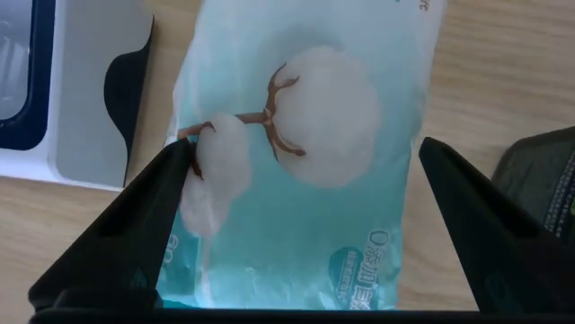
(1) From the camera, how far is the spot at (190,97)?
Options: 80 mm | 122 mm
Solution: 122 mm
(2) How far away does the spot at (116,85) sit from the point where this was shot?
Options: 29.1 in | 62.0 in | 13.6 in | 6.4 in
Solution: 6.4 in
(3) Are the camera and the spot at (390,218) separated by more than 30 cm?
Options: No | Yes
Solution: No
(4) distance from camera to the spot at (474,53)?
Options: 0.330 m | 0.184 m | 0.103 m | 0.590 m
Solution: 0.184 m
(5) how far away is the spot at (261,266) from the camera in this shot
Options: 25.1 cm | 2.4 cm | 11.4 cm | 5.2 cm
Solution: 11.4 cm
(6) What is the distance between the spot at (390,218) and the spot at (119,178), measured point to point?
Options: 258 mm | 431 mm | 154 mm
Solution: 154 mm
